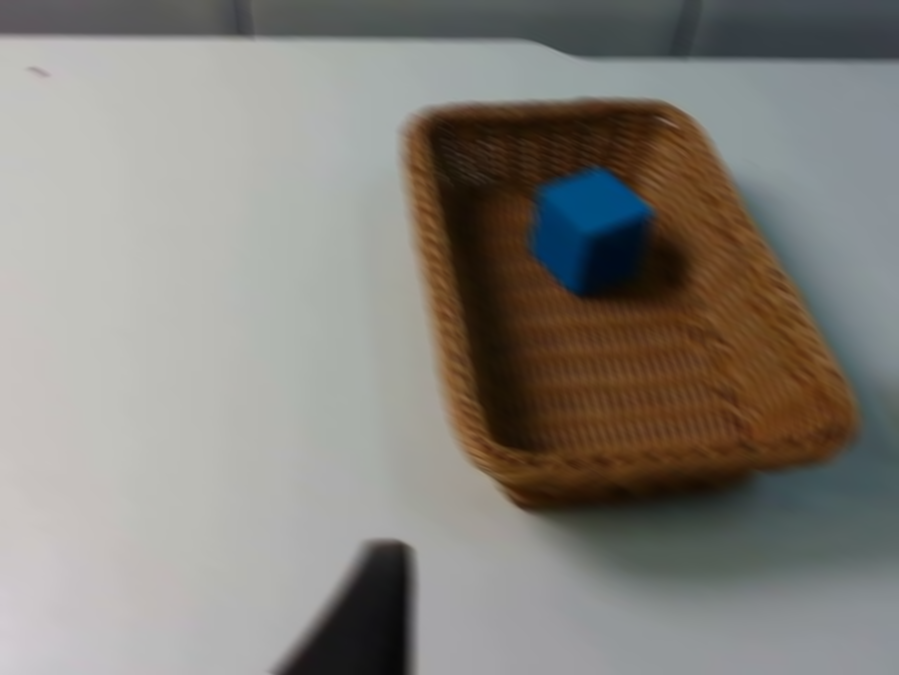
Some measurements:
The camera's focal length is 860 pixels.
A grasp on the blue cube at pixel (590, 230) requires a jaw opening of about 82 millimeters.
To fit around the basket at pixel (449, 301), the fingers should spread 200 millimeters.
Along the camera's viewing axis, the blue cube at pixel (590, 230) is 508 millimeters out.
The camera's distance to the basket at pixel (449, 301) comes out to 463 millimeters.
